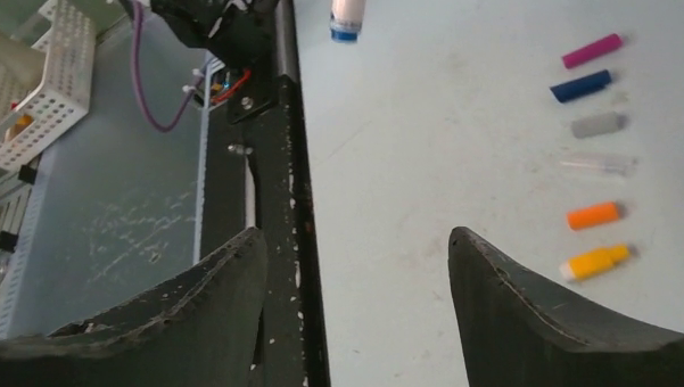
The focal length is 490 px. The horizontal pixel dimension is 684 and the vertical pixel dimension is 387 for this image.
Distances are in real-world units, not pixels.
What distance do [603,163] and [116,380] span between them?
34.1 cm

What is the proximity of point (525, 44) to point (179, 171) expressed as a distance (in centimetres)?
41.2

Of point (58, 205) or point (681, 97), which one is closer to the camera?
point (681, 97)

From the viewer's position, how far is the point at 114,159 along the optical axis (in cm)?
69.6

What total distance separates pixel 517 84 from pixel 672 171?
0.444 ft

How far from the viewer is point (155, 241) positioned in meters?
0.562

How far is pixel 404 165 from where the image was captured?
423 millimetres

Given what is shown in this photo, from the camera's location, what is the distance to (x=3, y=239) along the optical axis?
73.7cm

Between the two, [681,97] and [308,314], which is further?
[308,314]

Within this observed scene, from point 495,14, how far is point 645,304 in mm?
280

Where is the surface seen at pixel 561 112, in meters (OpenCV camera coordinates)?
(0.166, -0.062, 0.363)

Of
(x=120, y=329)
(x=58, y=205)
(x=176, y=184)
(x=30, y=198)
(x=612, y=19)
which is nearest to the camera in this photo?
(x=120, y=329)

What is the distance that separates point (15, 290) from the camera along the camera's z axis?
68.9 centimetres

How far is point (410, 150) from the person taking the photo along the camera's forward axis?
0.426 meters

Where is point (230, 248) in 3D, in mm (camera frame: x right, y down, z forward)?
(-28, 14, 125)

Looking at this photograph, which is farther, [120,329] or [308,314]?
[308,314]

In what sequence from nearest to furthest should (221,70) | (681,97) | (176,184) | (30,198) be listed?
(681,97) → (176,184) → (221,70) → (30,198)

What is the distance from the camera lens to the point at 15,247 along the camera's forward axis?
74.4cm

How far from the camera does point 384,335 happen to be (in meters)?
0.367

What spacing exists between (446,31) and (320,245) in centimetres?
23.5

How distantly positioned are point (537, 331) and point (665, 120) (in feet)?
1.040

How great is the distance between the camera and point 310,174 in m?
0.488

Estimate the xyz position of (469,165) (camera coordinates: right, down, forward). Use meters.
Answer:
(0.102, -0.022, 0.388)
